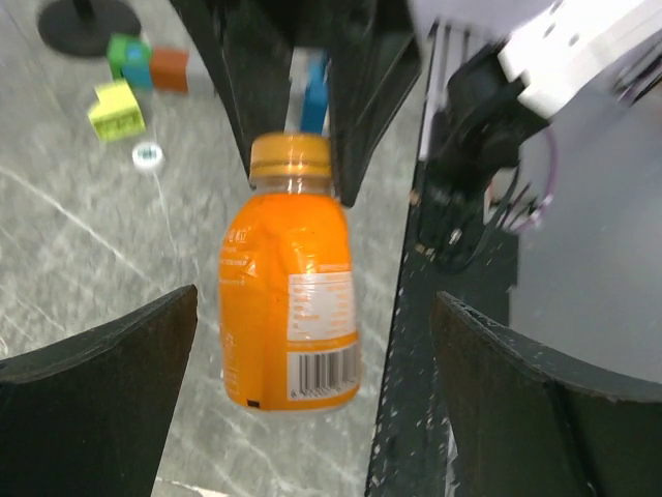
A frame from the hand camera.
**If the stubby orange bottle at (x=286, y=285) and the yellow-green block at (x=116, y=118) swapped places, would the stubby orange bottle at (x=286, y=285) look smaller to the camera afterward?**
Yes

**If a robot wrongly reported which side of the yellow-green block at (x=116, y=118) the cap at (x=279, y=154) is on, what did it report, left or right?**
Left

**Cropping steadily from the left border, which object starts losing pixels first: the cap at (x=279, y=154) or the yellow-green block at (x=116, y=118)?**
The yellow-green block

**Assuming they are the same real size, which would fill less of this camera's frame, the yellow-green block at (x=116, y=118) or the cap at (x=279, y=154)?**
The yellow-green block

